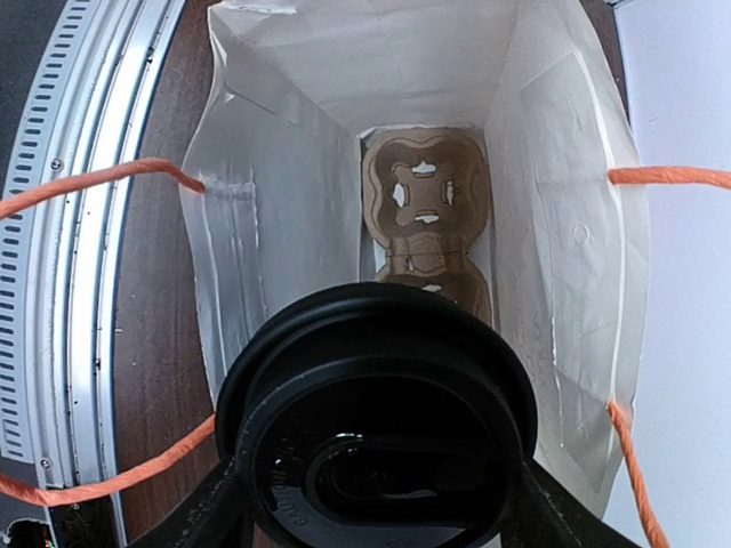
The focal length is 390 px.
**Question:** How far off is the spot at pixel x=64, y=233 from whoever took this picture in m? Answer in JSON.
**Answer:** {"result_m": 0.258}

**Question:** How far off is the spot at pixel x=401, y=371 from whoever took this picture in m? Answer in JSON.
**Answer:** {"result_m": 0.075}

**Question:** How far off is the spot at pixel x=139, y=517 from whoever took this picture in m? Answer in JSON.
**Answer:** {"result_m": 0.281}

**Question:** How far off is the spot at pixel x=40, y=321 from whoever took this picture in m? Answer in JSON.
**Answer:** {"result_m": 0.249}

